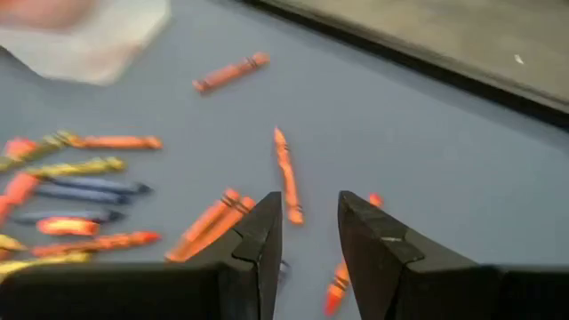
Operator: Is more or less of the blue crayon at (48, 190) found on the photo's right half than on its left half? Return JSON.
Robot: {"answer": "less"}
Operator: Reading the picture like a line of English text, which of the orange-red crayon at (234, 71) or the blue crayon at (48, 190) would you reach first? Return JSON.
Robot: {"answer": "the blue crayon"}
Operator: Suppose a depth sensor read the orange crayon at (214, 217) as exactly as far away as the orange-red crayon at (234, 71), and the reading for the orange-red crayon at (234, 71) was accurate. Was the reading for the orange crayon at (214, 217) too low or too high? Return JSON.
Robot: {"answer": "too high"}
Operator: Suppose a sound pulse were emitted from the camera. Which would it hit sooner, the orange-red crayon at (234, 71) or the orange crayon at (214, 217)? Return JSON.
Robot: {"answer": "the orange crayon"}
